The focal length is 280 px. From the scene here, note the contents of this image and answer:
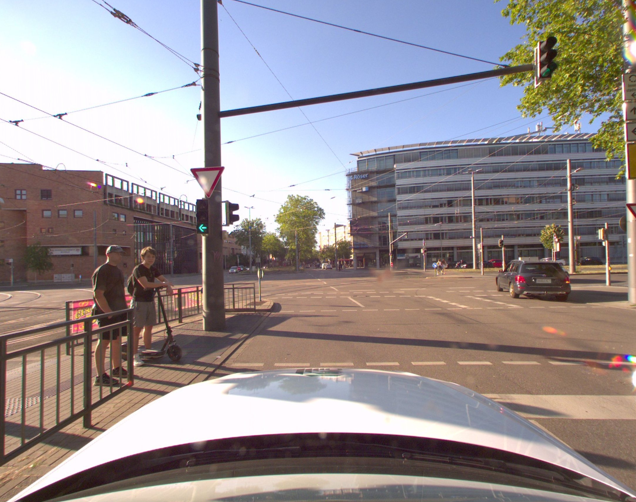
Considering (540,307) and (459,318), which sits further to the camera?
(540,307)

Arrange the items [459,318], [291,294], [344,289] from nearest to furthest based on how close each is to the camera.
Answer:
1. [459,318]
2. [291,294]
3. [344,289]

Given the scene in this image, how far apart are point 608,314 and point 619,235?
7087cm

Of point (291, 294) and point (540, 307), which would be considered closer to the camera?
point (540, 307)

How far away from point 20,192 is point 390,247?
2725 inches

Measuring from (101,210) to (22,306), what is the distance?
48.3 meters

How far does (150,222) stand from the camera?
6686 centimetres

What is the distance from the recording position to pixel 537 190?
5739cm

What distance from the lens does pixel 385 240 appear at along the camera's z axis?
60.5 metres

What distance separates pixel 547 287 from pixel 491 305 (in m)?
2.65

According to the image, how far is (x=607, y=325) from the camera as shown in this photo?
678 centimetres

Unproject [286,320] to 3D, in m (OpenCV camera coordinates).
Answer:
(-0.90, 1.93, 7.94)

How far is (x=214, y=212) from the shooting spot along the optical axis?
694cm

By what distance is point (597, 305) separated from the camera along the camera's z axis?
979cm

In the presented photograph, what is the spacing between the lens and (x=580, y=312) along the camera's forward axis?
843 centimetres

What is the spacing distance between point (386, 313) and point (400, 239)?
2105 inches

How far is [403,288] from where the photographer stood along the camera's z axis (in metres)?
16.7

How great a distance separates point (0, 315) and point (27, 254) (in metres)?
59.0

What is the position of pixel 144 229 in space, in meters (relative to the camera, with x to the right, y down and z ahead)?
(-38.18, -4.72, 62.56)

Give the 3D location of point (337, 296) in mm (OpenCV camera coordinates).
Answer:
(942, 2153, 13664)

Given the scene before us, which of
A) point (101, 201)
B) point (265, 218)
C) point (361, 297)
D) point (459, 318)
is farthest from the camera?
point (101, 201)

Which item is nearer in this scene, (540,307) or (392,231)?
(540,307)

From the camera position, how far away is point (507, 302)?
1069cm
